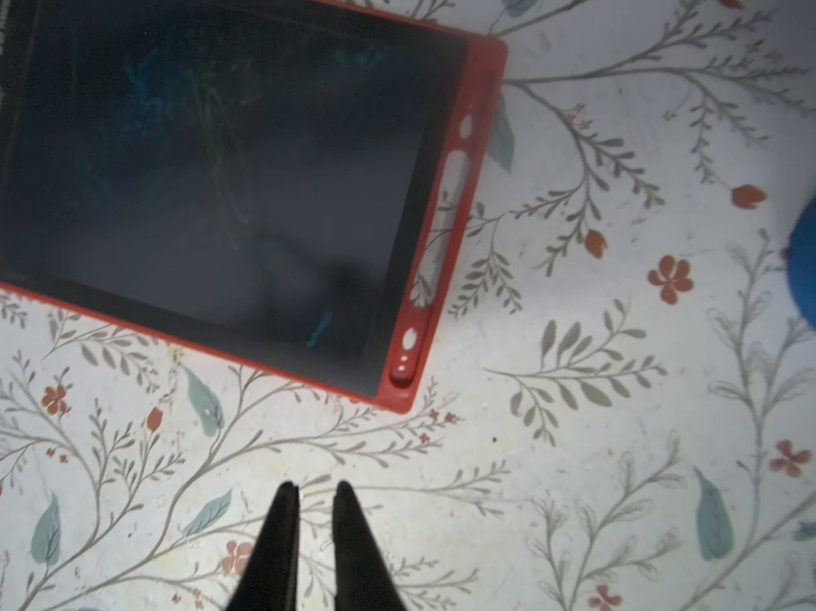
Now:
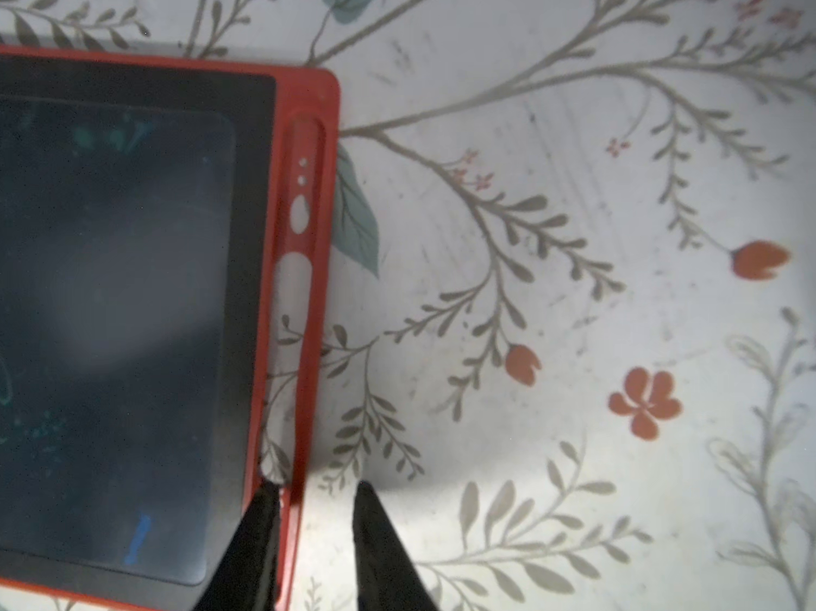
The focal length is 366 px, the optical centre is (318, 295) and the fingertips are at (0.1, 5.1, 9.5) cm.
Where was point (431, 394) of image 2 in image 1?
[533, 256]
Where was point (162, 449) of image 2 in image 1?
[349, 269]
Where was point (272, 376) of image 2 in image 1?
[430, 230]
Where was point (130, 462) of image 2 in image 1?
[323, 276]
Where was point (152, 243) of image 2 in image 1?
[371, 130]
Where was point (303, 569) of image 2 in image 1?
[428, 371]
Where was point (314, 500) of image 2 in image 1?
[444, 320]
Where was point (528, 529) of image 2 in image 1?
[586, 357]
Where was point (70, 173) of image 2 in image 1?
[325, 77]
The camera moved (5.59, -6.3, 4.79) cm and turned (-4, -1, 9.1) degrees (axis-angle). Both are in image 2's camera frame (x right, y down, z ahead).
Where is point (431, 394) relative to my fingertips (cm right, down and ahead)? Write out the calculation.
Match in image 1: (533, 256)
Lens distortion: small
Corrected for the turn = (533, 256) rotated by (4, 1, -9.1) degrees = (533, 194)
Disparity in y = 194 - 394 = -200 px
Pixels from centre = 194 - 295 = -101 px
Depth = (focal length · move down - pixels from centre · move ahead) / disparity = (366 · (-6.3) - (-101) · 4.79) / (-200) = (-2305.8 - (-483.79)) / (-200) = -1822.01 / (-200) = 9.1 cm
Right of the camera ≈ 2.8 cm
Down from the camera ≈ 2.3 cm
Offset = (right, down, depth) - fingertips = (2.8, 2.3, 9.1) - (0.1, 5.1, 9.5) = (2.7, -2.8, -0.4) cm
Between the fingers? no
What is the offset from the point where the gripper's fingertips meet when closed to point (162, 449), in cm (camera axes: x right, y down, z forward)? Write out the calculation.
Match in image 1: (349, 269)
Lens distortion: small
Corrected for the turn = (349, 269) rotated by (4, 1, -9.1) degrees = (349, 238)
Disparity in y = 238 - 449 = -211 px
Pixels from centre = 238 - 295 = -57 px
Depth = (focal length · move down - pixels from centre · move ahead) / disparity = (366 · (-6.3) - (-57) · 4.79) / (-211) = (-2305.8 - (-273.03)) / (-211) = -2032.77 / (-211) = 9.6 cm
Right of the camera ≈ -4.1 cm
Down from the camera ≈ 3.8 cm
Offset = (right, down, depth) - fingertips = (-4.1, 3.8, 9.6) - (0.1, 5.1, 9.5) = (-4.2, -1.3, 0.1) cm
Between the fingers? maybe
